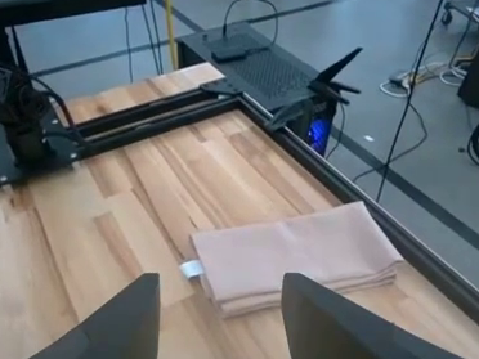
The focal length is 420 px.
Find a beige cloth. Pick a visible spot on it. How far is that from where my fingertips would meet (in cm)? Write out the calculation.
Where the fingertips would meet: at (228, 285), depth ≈ 10.9 cm
Beige cloth: at (328, 245), depth ≈ 52.1 cm
Forward = object depth - fingertip depth = 52.1 - 10.9 = 41.2 cm
Right of the fingertips ≈ 16.6 cm
Down from the fingertips ≈ 1.9 cm
Total distance = √(forward² + right² + down²) = √(41.2² + 16.6² + 1.9²) = 44.5 cm
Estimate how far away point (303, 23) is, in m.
3.03
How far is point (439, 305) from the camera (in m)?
0.47
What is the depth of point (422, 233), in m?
1.64
